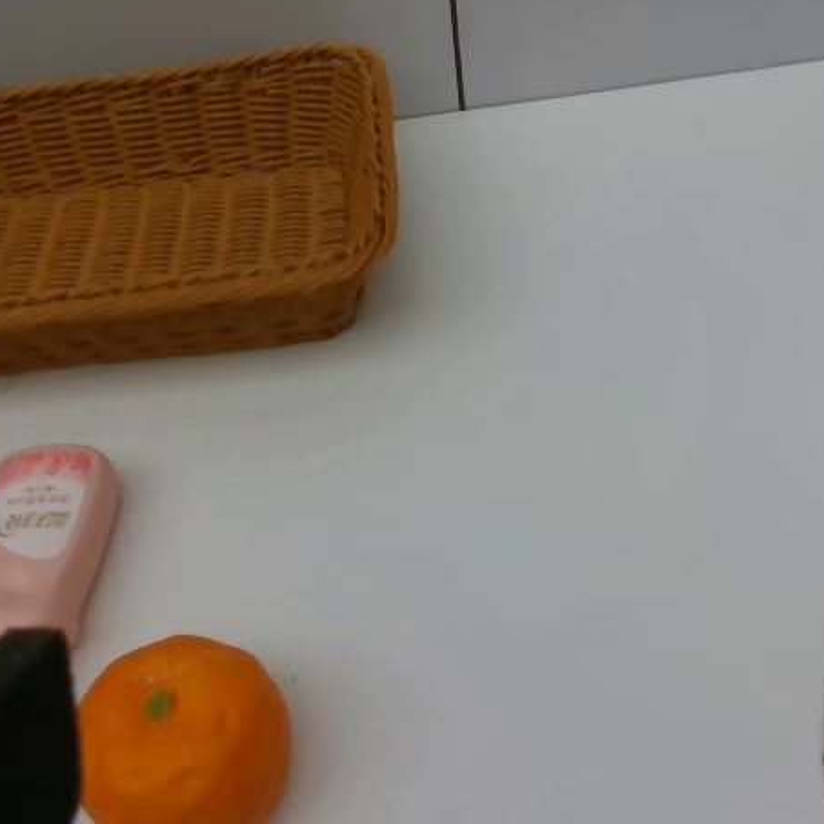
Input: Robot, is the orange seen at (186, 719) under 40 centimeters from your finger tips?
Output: yes
